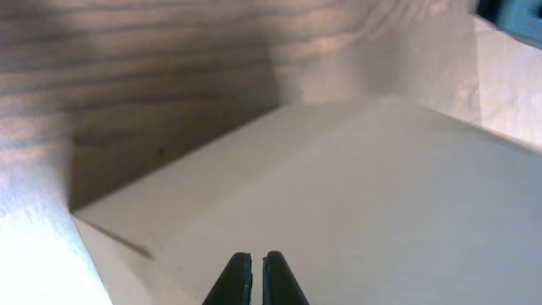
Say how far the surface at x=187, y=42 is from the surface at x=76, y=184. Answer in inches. roughly 5 inches
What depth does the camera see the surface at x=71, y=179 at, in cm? roughly 19 centimetres
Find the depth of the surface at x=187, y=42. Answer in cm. roughly 24 centimetres
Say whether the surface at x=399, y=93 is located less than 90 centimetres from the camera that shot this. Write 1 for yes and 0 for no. 1
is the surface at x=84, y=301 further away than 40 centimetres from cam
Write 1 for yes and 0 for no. 0
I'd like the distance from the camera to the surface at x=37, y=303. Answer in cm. roughly 18 centimetres
